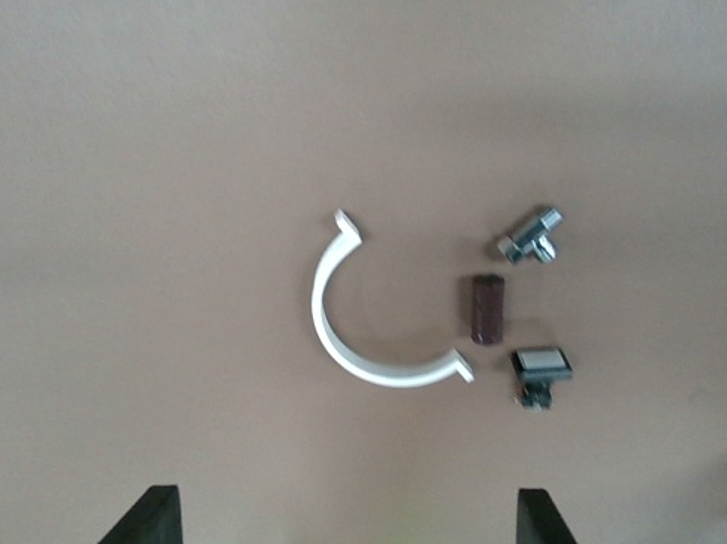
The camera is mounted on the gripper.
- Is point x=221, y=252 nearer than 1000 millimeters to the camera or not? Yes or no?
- Yes.
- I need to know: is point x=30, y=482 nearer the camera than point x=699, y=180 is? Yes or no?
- No.
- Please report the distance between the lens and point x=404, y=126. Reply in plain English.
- Somewhere near 478 millimeters.
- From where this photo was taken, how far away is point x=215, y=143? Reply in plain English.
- Looks like 481 millimeters.
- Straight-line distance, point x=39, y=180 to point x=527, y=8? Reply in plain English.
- Somewhere around 418 millimeters.
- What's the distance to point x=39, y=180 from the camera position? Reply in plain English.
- It's about 490 millimeters away.
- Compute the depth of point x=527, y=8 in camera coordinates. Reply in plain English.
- Estimated at 447 millimeters.
